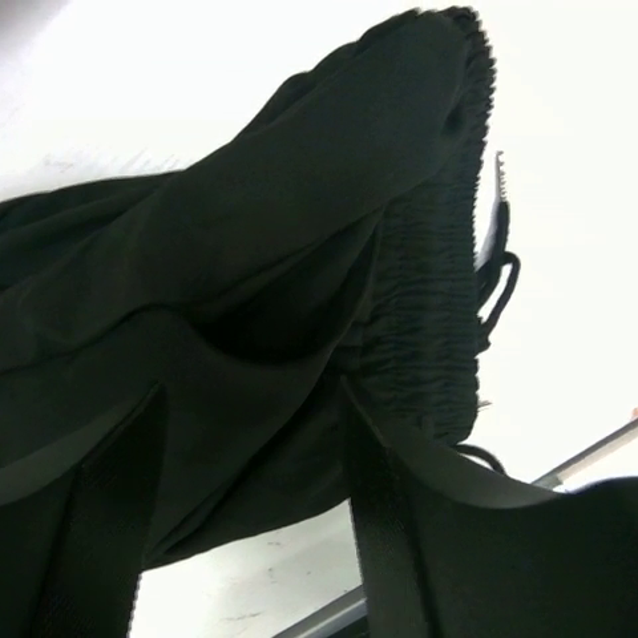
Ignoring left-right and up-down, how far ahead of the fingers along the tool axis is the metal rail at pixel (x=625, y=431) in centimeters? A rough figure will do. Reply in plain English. 4 centimetres or so.
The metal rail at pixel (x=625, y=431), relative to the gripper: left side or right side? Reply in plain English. The answer is right.
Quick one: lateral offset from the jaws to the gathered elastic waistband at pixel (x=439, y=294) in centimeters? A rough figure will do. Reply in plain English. 7 centimetres to the right, more or less.
